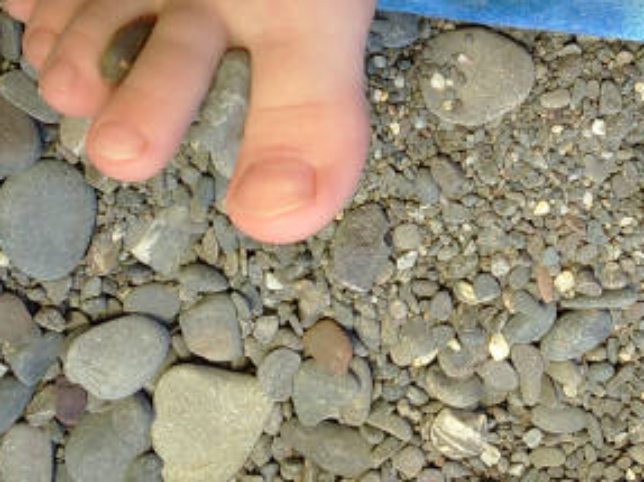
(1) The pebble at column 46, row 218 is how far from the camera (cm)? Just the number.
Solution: 45.0
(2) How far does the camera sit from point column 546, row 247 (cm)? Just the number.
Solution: 46.4
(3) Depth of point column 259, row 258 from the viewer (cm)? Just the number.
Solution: 45.7
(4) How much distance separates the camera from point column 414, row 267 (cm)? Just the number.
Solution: 46.2
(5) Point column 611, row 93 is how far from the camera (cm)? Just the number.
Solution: 46.5
